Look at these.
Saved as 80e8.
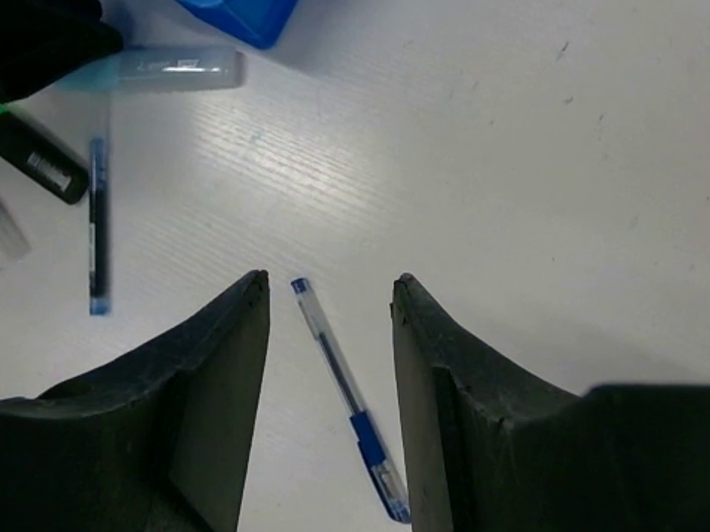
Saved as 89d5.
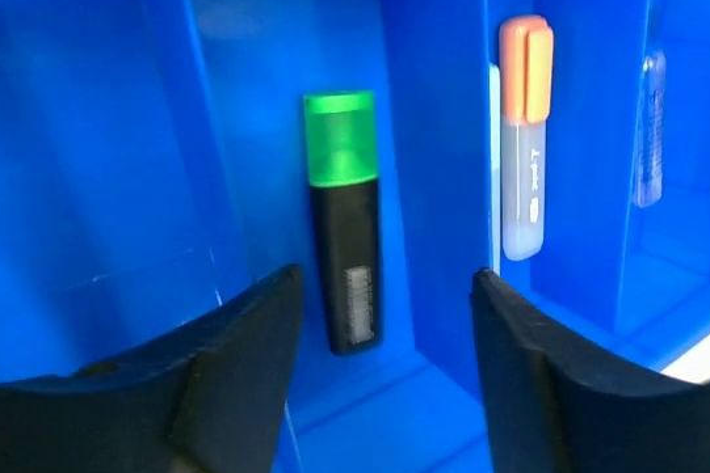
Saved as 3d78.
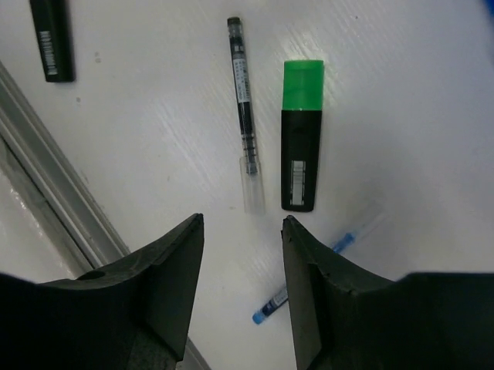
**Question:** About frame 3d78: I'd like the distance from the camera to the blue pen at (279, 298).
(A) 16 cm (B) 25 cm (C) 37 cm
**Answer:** B

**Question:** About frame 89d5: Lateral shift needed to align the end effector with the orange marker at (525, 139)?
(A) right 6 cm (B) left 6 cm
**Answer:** A

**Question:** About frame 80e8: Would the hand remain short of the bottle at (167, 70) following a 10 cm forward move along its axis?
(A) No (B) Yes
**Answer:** B

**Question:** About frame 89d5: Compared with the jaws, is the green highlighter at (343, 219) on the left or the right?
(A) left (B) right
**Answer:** A

